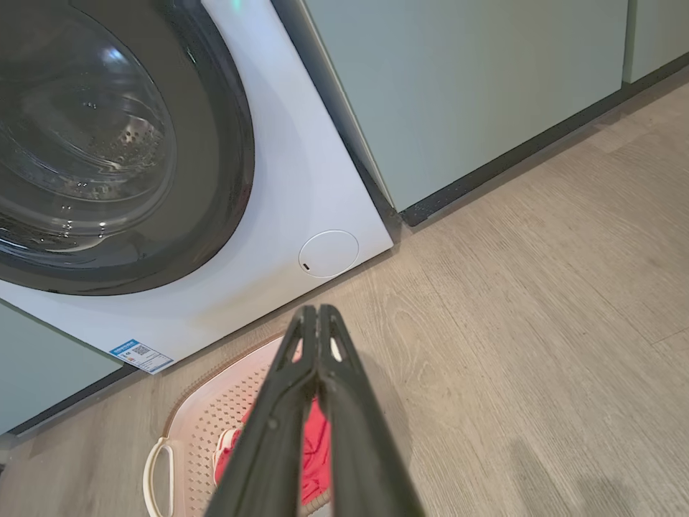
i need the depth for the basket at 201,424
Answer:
It's about 52.7 cm away.
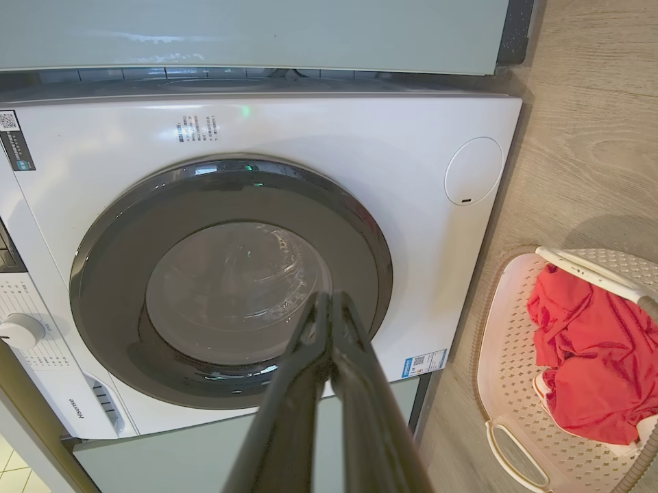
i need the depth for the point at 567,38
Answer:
It's about 46.9 cm away.
